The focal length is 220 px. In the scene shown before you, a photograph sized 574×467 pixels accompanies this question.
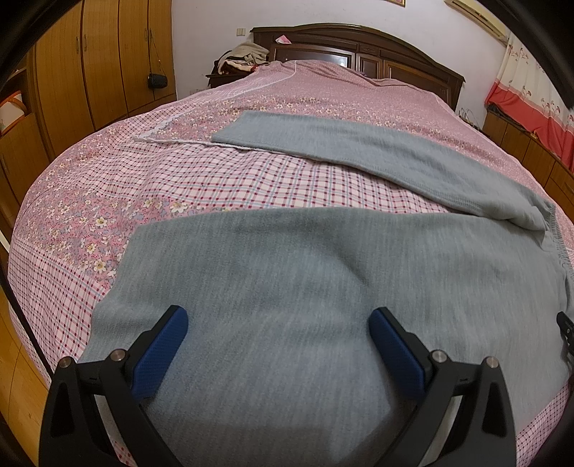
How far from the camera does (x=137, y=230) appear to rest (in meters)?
0.132

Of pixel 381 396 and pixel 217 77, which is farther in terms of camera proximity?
pixel 217 77

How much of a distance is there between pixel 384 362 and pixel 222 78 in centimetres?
202.3

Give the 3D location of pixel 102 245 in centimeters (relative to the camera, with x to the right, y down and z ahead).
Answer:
(-13.5, -0.1, 13.0)

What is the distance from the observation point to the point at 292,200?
14.2 cm

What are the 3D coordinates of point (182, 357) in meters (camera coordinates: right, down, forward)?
(-0.042, 0.050, 0.083)

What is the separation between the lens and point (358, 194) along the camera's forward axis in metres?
0.150

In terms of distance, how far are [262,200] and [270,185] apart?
0.66 inches

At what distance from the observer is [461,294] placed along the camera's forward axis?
9.3 cm

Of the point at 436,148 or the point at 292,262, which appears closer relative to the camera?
the point at 292,262

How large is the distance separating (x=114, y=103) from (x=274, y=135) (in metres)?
1.870

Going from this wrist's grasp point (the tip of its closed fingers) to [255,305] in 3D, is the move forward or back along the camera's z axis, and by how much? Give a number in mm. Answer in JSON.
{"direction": "back", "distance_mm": 32}

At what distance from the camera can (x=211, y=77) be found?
1.412 m

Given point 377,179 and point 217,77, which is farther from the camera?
point 217,77

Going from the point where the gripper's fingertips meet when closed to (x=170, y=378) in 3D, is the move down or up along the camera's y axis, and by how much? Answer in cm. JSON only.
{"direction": "down", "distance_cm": 2.2}

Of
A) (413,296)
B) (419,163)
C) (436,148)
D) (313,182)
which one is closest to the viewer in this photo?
(413,296)

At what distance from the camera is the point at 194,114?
0.937 feet

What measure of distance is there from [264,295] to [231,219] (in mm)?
51

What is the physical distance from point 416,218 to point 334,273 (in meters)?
0.074

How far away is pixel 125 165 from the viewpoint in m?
0.188

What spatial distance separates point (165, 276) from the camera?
0.109m

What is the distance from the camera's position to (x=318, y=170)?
0.169 metres

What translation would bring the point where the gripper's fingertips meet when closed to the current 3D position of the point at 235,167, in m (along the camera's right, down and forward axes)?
(-0.034, -0.099, 0.038)

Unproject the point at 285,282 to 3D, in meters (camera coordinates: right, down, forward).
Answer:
(0.004, 0.018, 0.105)

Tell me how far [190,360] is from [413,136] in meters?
0.368

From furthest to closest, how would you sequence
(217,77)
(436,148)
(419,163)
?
(217,77) > (436,148) > (419,163)

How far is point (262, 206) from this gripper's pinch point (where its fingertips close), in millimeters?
61
